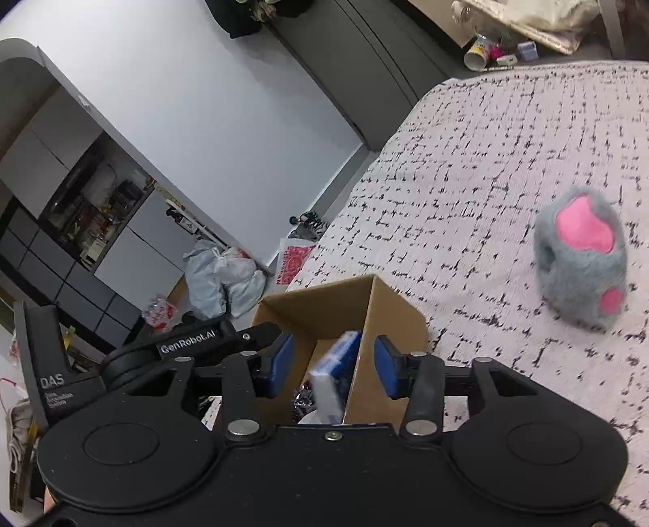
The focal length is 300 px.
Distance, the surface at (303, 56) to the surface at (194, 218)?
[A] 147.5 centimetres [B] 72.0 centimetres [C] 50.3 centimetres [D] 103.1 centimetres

[D] 103.1 centimetres

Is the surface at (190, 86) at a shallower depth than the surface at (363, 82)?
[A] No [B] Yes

[B] Yes

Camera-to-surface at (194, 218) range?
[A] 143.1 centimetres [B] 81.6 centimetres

[A] 143.1 centimetres

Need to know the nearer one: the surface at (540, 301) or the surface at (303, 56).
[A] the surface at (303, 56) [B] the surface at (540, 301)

[B] the surface at (540, 301)

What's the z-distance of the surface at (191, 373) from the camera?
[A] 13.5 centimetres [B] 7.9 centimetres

[B] 7.9 centimetres

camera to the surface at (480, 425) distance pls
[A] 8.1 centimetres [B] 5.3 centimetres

[B] 5.3 centimetres

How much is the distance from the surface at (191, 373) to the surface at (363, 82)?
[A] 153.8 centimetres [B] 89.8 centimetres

[A] 153.8 centimetres

